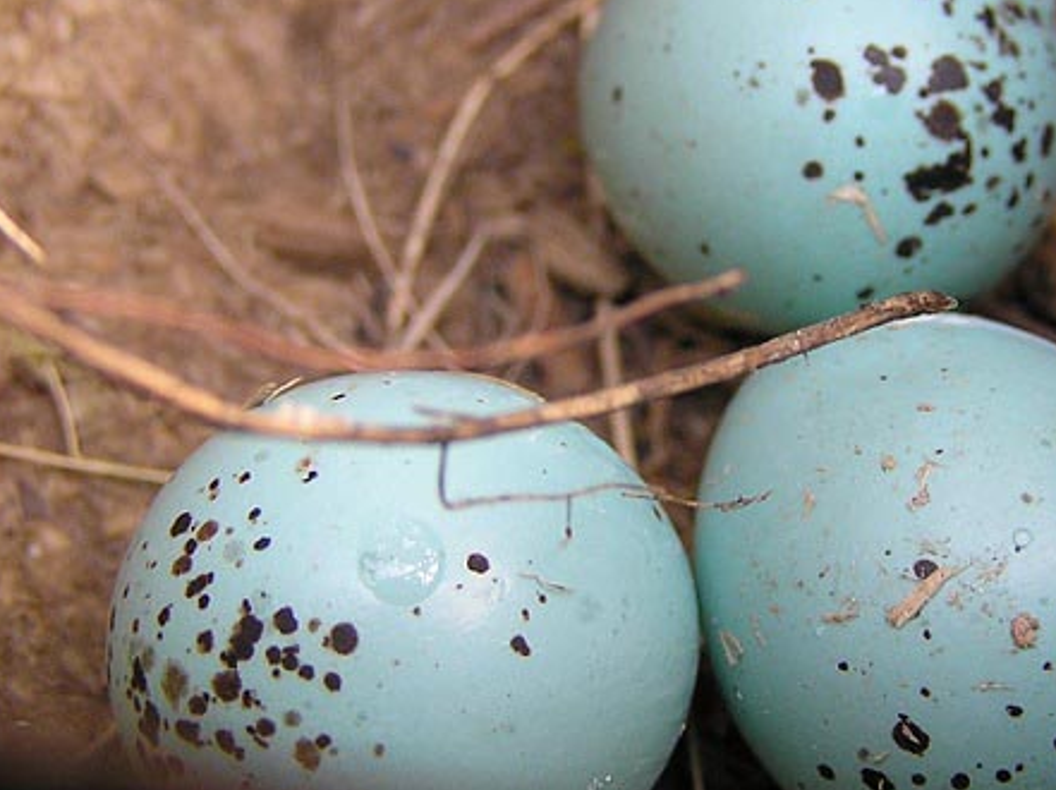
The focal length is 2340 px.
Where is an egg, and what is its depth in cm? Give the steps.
Position in the image: (410, 633)
Opposite edges: (113, 609), (698, 652)
Apparent size = sqrt((698 - 113)**2 + (652 - 609)**2) = 587 px
Physical size ~ 2.1 cm
Distance from the camera = focal length * physical size / apparent size = 2340 * 2.1 / 587 = 8.4 cm
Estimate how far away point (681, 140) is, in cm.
9.9
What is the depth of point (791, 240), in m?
0.099
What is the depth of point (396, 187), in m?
0.115
